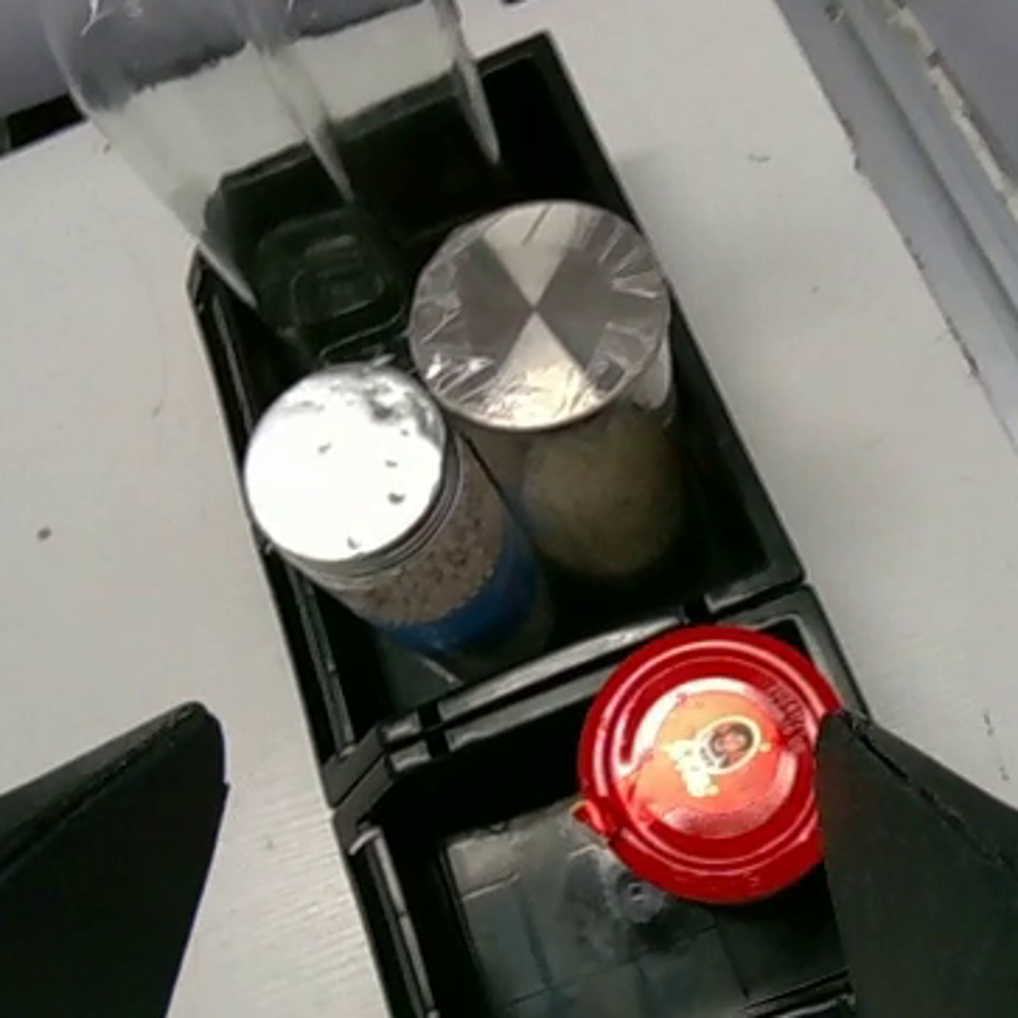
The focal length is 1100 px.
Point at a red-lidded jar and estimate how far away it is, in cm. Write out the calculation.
Location: (710, 764)
Opposite edges: (690, 899), (715, 628)
Apparent span = sqrt((715 - 690)^2 + (899 - 628)^2) = 272 px
True span: about 6.5 cm
Distance from the camera = focal length * true span / apparent span = 1100 * 6.5 / 272 = 26.3 cm
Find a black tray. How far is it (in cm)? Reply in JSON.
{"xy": [385, 966], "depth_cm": 35.8}
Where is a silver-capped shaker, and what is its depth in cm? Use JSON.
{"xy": [542, 321], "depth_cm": 28.6}
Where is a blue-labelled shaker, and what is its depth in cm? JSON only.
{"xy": [360, 492], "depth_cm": 28.7}
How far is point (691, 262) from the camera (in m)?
0.46
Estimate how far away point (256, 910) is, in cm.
41.5
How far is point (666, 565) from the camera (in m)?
0.40
